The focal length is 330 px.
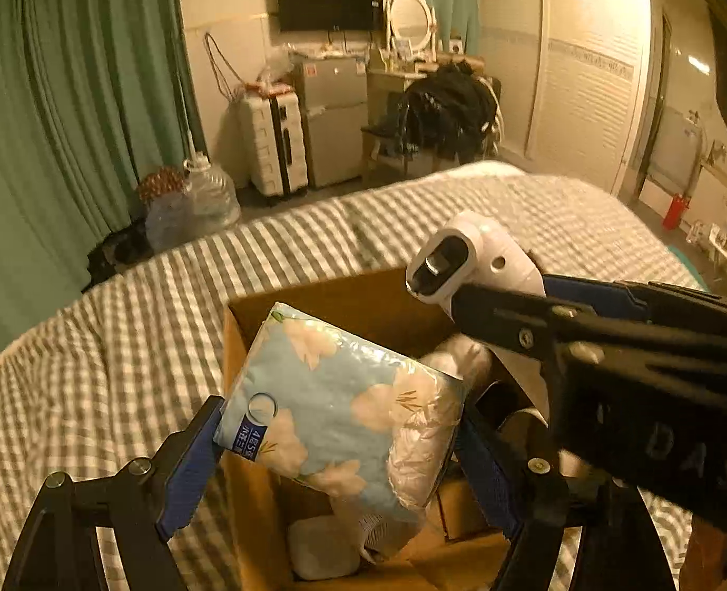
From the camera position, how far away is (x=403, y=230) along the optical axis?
1.253ft

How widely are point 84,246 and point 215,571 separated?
6.270ft

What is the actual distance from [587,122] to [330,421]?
8.870 feet

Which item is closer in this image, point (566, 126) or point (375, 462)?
point (375, 462)

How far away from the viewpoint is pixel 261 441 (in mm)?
88

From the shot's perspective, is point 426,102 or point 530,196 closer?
point 530,196

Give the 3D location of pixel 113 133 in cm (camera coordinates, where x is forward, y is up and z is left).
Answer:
(118.7, 89.5, 130.4)

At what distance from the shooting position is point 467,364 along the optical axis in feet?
0.768

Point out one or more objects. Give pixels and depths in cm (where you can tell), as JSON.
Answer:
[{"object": "blue flowered tissue pack", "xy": [334, 407], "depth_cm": 9.3}, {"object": "dryer", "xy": [477, 265]}, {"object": "open cardboard box", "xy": [245, 486]}]

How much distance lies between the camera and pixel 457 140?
1260 mm

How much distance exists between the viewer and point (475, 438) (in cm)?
8.9

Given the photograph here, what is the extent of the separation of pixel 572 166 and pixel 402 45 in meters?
1.548

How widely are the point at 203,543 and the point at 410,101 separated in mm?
1489

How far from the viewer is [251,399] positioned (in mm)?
92

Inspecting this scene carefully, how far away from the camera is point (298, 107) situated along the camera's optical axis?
154.9 centimetres

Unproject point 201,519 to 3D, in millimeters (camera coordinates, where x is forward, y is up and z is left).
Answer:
(157, -147, 105)

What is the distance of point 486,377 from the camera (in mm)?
233

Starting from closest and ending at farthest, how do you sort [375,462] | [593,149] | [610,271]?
[375,462] → [610,271] → [593,149]
